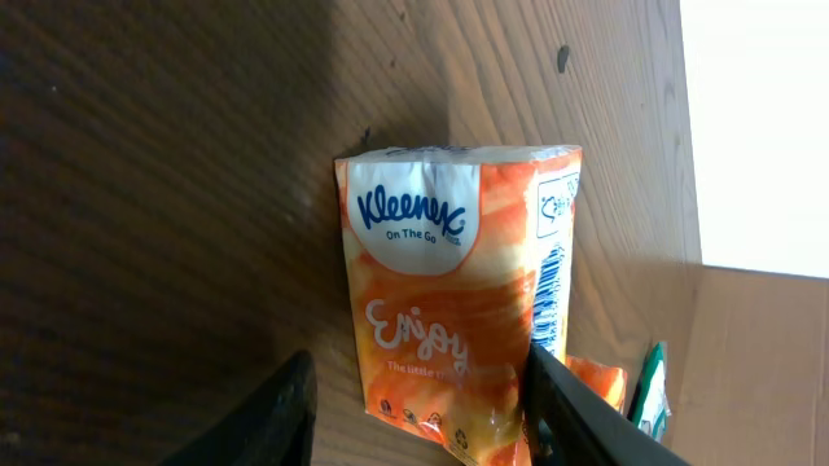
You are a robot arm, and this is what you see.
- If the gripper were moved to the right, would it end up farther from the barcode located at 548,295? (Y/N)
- N
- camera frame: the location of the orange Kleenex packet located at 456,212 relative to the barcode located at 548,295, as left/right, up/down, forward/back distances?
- 2.0 cm to the left, 1.7 cm up, 0.8 cm back
